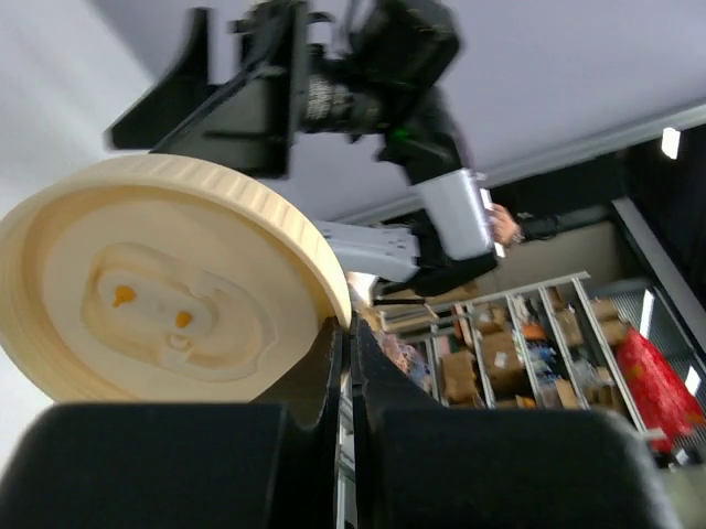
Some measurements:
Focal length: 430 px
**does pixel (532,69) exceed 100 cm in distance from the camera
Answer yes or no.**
no

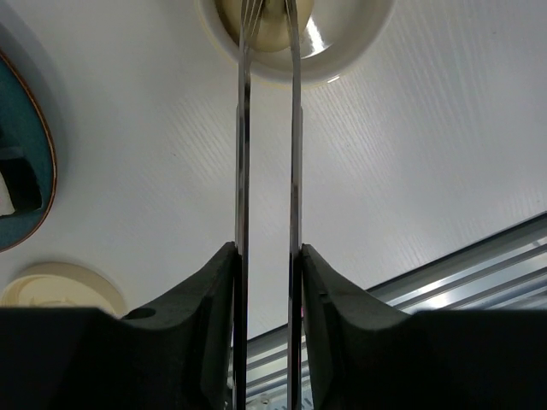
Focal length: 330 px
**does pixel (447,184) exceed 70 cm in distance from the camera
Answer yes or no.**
no

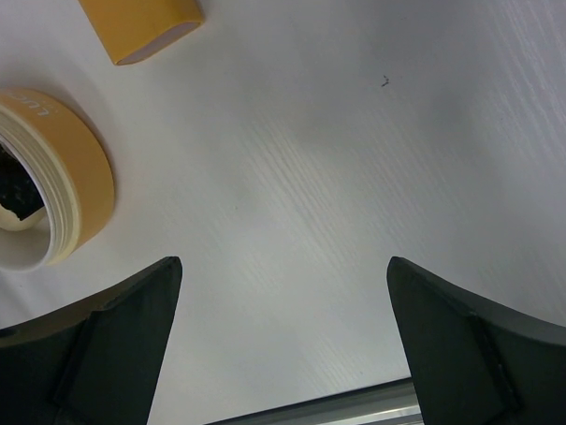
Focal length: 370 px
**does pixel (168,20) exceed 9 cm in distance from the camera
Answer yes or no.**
yes

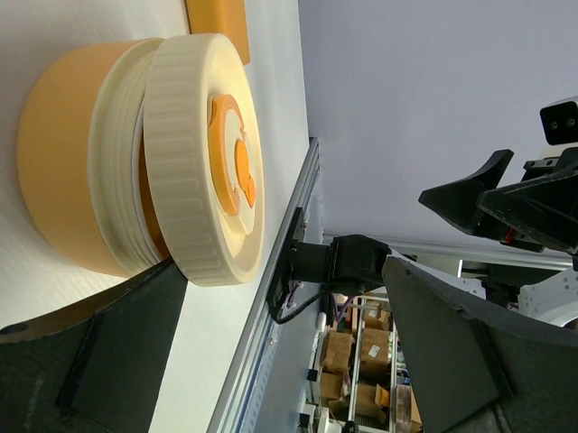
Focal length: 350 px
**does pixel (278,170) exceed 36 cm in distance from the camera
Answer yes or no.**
yes

